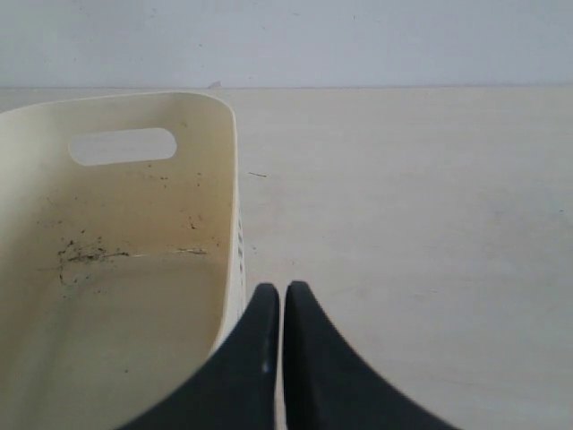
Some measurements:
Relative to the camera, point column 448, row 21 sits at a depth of 21.7 inches.
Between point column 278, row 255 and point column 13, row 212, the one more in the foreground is point column 13, row 212.
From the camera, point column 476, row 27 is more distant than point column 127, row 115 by 9.2 inches.
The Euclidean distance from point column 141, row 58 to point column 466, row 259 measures 20.5 inches.
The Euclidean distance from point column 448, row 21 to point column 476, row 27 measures 1.4 inches.
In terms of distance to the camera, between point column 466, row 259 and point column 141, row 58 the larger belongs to point column 141, row 58.
